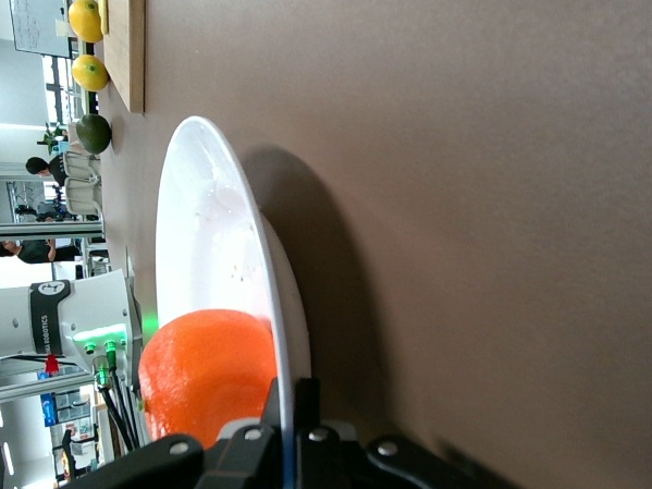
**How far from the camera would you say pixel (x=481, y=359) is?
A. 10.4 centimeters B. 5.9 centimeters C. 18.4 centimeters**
A

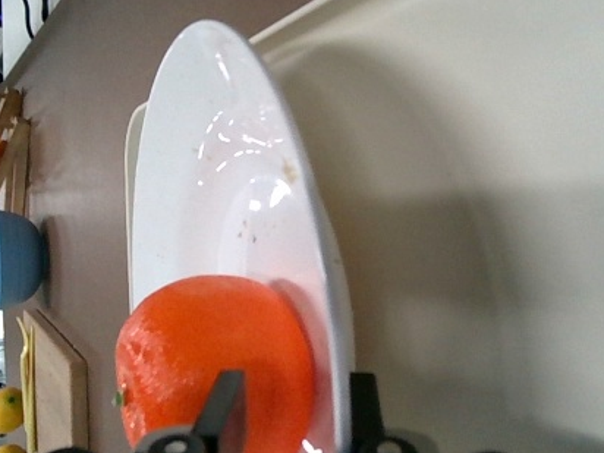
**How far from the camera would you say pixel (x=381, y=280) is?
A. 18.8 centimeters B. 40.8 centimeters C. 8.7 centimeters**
A

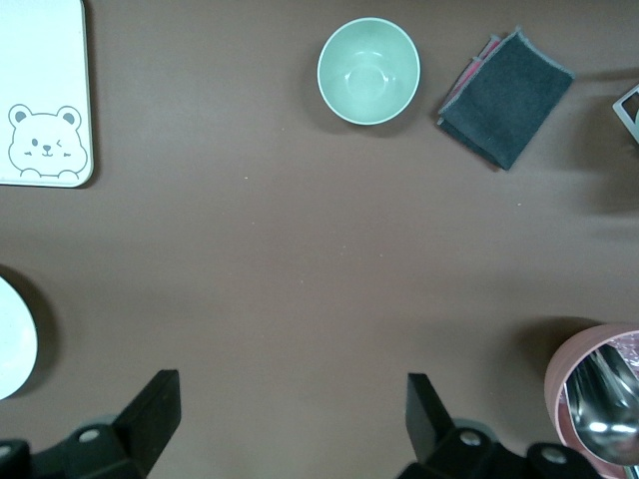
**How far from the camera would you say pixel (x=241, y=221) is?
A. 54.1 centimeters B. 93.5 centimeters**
A

